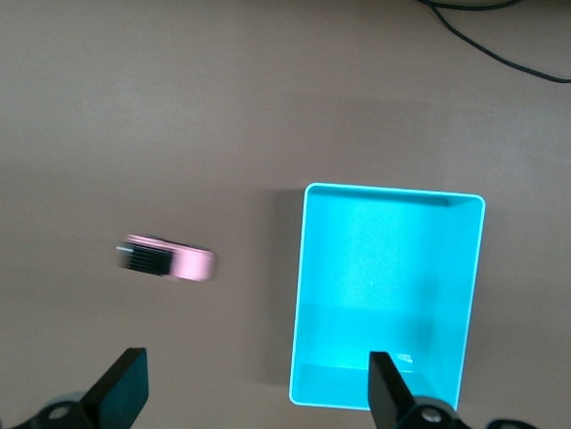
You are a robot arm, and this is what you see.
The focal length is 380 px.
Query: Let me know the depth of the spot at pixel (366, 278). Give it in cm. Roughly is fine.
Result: Close to 61 cm.
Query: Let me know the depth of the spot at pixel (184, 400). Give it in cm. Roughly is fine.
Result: Close to 65 cm.
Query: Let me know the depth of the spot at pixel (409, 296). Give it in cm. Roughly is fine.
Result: Close to 61 cm.
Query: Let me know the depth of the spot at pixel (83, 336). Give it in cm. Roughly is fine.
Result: Close to 65 cm.
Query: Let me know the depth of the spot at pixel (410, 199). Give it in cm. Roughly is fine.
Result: Close to 59 cm.
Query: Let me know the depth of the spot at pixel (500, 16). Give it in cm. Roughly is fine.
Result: Close to 56 cm.
